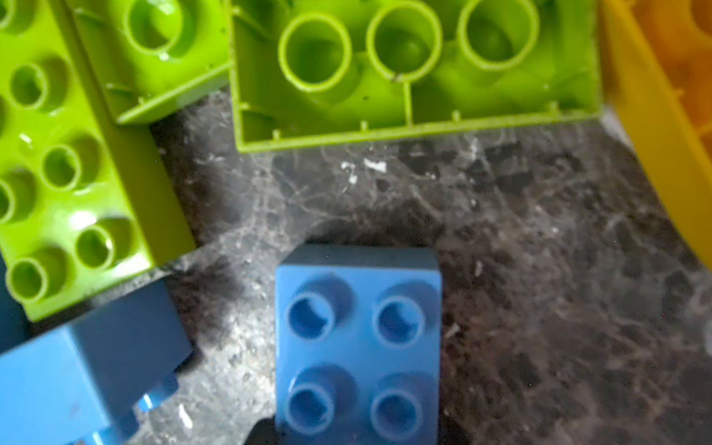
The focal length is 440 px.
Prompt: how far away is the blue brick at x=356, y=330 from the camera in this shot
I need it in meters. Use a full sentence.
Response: The blue brick at x=356, y=330 is at a depth of 0.084 meters.

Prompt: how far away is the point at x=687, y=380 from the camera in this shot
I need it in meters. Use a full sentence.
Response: The point at x=687, y=380 is at a depth of 0.099 meters.

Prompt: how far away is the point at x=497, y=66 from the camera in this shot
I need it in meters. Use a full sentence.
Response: The point at x=497, y=66 is at a depth of 0.074 meters.

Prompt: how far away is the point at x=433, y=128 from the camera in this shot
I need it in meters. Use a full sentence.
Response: The point at x=433, y=128 is at a depth of 0.075 meters.

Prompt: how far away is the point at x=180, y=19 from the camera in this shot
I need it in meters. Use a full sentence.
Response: The point at x=180, y=19 is at a depth of 0.088 meters.

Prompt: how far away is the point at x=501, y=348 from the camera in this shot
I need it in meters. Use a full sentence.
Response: The point at x=501, y=348 is at a depth of 0.102 meters.

